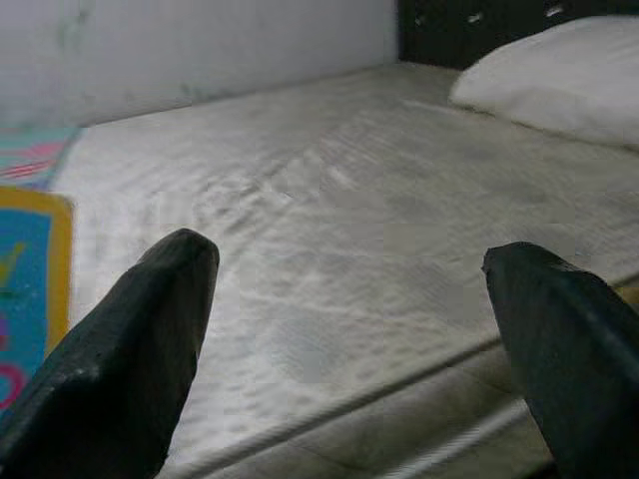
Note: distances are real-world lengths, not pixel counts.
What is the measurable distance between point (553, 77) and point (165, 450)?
0.882 m

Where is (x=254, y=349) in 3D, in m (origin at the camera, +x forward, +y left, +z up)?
(0.371, 0.059, -0.106)

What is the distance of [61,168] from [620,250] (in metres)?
1.057

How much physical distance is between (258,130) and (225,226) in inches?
19.71

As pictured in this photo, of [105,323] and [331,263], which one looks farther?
[331,263]

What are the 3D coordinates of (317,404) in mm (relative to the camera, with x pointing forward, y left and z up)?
(315, 1, -132)

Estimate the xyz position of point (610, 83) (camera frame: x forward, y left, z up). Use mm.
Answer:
(661, -472, 244)

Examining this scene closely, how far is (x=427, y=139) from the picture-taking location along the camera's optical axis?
812 millimetres

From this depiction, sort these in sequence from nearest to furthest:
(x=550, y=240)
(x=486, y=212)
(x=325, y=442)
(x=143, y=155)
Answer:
(x=325, y=442) → (x=550, y=240) → (x=486, y=212) → (x=143, y=155)

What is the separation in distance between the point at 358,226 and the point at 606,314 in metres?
0.476

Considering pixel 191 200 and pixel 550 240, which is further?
pixel 191 200

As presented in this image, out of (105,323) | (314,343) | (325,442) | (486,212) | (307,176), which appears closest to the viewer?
(105,323)

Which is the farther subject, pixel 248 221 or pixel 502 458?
pixel 248 221

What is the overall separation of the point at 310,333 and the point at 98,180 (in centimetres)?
66.6

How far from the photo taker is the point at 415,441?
0.320 m

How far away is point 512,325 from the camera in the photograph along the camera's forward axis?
0.300ft

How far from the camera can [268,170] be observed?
2.514 feet

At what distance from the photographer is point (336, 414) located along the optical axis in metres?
0.308

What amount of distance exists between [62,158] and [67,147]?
10.5cm

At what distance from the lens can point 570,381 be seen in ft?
0.232

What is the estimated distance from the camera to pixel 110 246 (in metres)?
0.579

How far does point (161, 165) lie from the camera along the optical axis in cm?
86.7

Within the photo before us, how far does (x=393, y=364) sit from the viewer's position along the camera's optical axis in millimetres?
337
